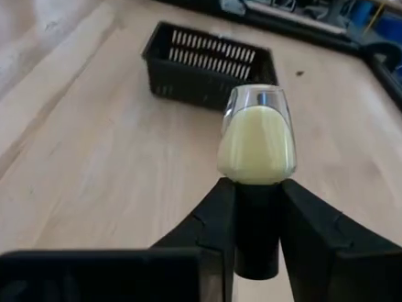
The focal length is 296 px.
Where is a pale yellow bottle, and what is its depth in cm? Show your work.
Pixel: (257, 137)
Opposite edges: (221, 135), (293, 135)
Size in pixels = 293 - 221 = 72 px
Actual size ≈ 2.3 cm
Distance = focal length · actual size / size in pixels = 296 · 2.3 / 72 = 9.5 cm
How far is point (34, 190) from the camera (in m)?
0.223
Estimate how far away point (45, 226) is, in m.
0.205
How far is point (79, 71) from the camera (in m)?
0.352
